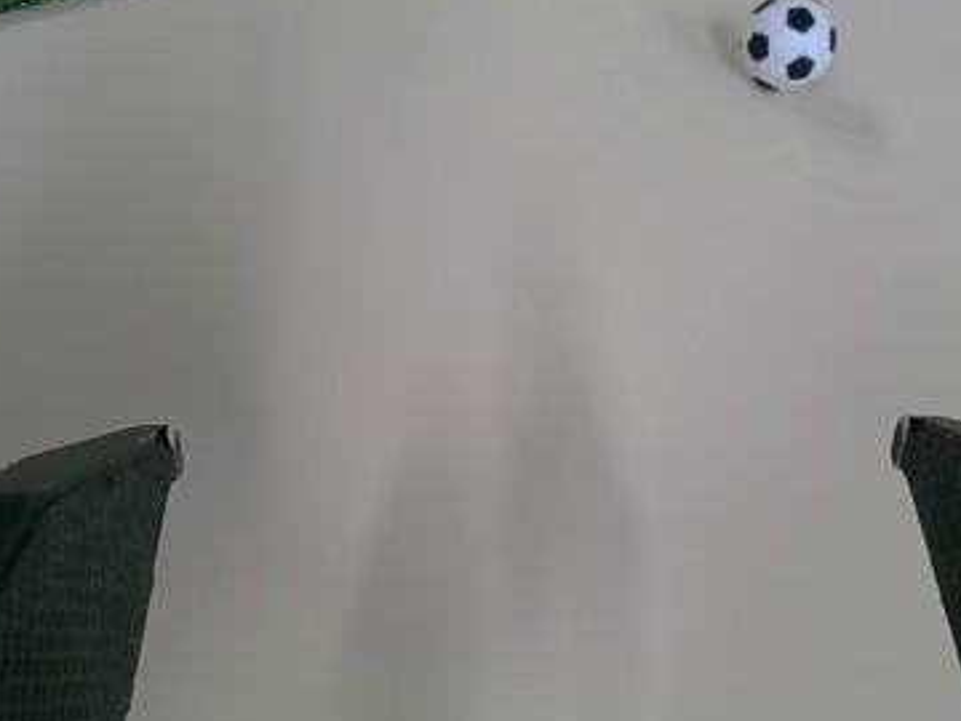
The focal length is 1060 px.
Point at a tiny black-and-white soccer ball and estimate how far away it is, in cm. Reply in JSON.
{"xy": [791, 41], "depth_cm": 26.3}
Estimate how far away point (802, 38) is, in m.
0.262
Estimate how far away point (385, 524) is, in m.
0.168
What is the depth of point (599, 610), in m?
0.168
